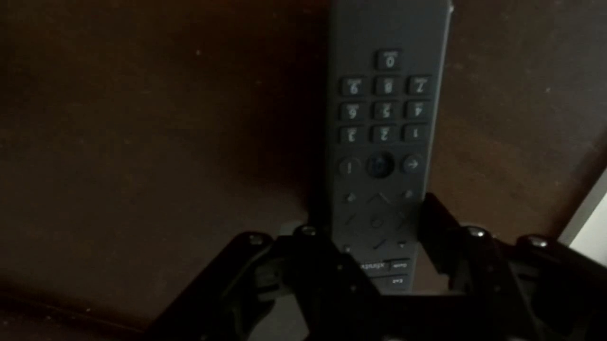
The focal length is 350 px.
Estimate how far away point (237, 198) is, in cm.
17.0
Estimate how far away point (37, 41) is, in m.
0.139
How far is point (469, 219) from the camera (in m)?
0.192
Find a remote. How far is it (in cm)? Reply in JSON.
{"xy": [384, 147], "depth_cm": 14.2}
